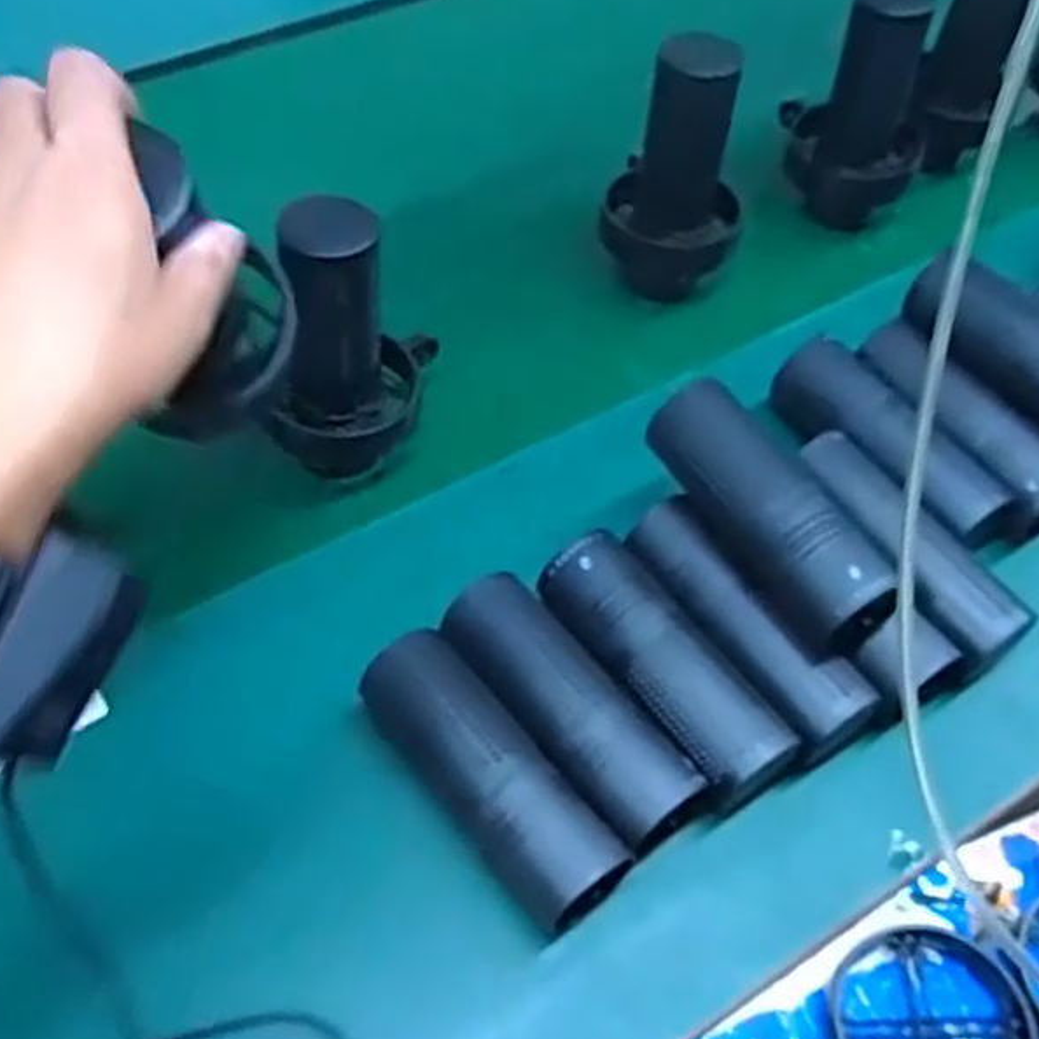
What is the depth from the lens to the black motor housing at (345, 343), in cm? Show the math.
Edges: (353, 199), (342, 482)
True span parallel to the image plane ≈ 16.4 cm
Apparent span = √((353 − 342)² + (482 − 199)²) = 283 px
Focal length ≈ 1080 px
Depth = focal length × true span / apparent span = 1080 × 16.4 / 283 = 62.6 cm
